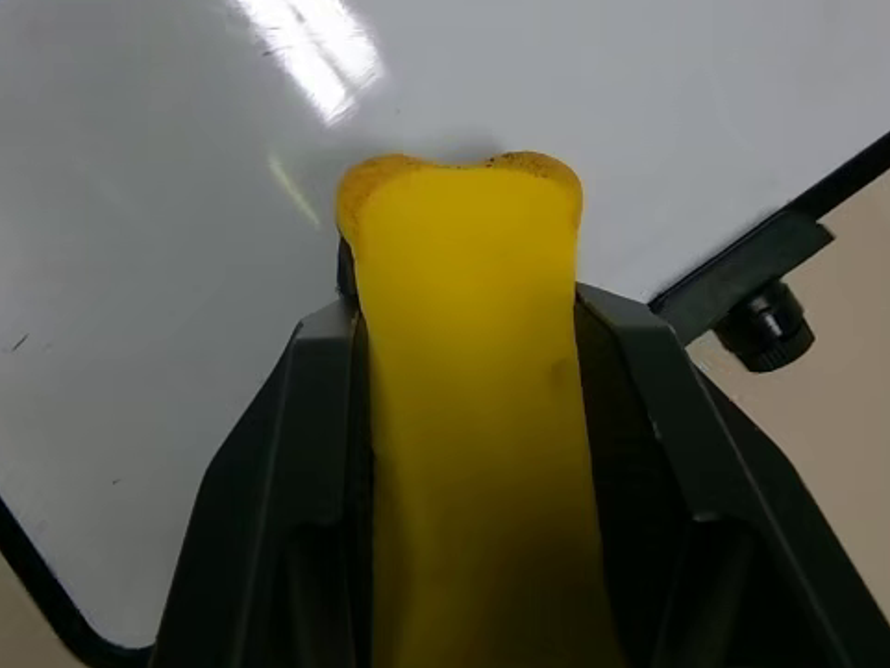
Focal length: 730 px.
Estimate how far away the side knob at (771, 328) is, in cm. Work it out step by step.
True size ~ 1.3 cm
Edge pixels: (734, 355), (802, 307)
Size in pixels = sqrt((802 - 734)**2 + (355 - 307)**2) = 83 px
Distance = focal length * true size / size in pixels = 730 * 1.3 / 83 = 11.4 cm
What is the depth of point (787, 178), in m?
0.116
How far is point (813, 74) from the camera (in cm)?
11.5
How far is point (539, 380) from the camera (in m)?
0.085
